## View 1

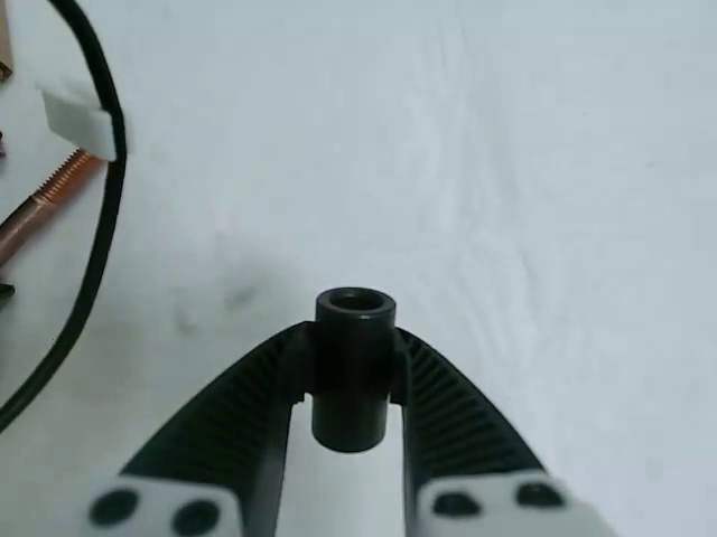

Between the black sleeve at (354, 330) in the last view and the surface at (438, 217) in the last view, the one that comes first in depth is the black sleeve at (354, 330) in the last view.
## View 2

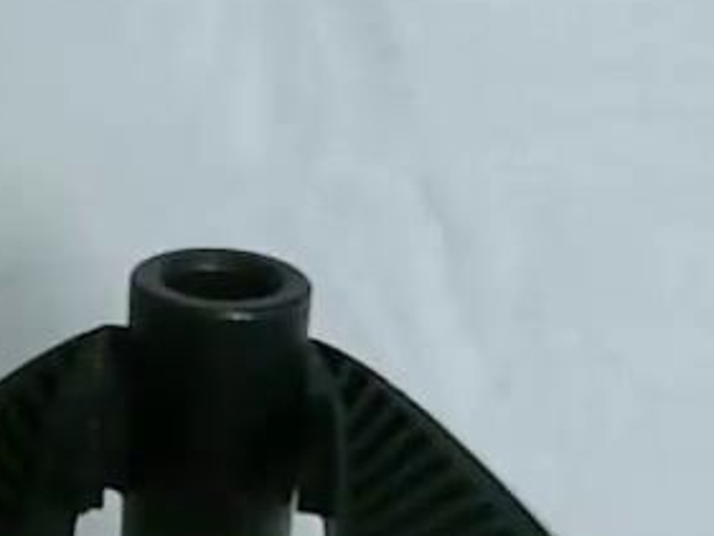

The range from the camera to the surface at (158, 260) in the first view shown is 0.183 m.
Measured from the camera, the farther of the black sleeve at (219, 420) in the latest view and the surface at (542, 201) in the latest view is the surface at (542, 201) in the latest view.
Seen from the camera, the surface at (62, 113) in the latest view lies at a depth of 0.185 m.
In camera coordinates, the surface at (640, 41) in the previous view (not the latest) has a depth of 0.185 m.
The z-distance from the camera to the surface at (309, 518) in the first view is 0.169 m.
